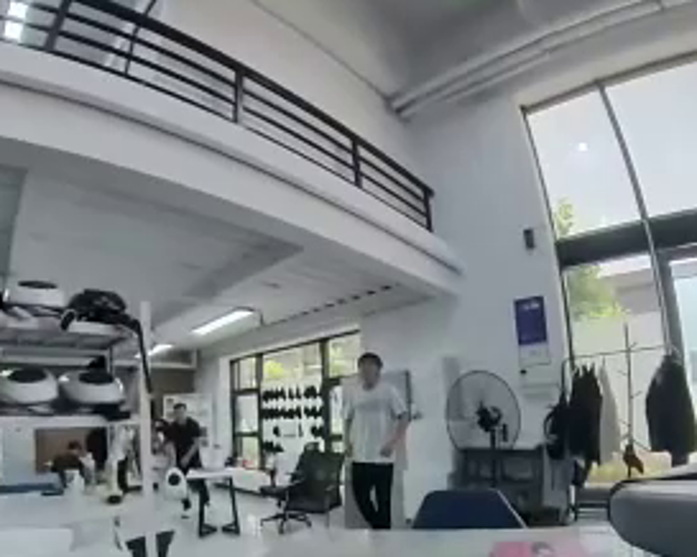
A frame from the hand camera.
From the lens, the point at (x=42, y=302) is about 1.42 m away.
The Euclidean distance from the point at (x=570, y=95) to the point at (x=506, y=208) measures 1.67 m.
Along the camera's viewing axis, the point at (x=562, y=502) is 3.05 m out.
The range from the camera to the point at (x=80, y=113) is 1.67 m.
The camera sees the point at (x=570, y=95) at a depth of 4.34 m.
The scene depth at the point at (x=506, y=208) is 4.30 m.
The camera sees the point at (x=596, y=164) at a depth of 4.01 m.
The depth of the point at (x=606, y=261) is 3.72 m.
